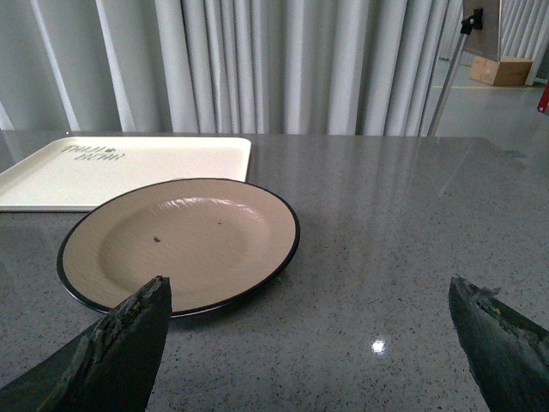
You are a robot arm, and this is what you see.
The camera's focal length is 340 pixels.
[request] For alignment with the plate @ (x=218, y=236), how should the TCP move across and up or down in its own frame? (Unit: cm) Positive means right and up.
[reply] [-7.0, -14.0]
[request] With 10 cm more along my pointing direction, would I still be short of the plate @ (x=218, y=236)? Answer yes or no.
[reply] yes
